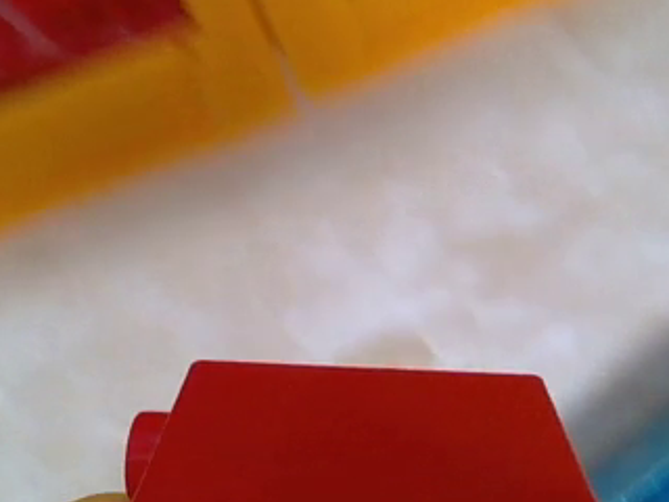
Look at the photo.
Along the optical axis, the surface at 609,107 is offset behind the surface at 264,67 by 1.5 in.
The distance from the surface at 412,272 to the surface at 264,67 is 2.6 in.
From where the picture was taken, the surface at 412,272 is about 7.7 in away.
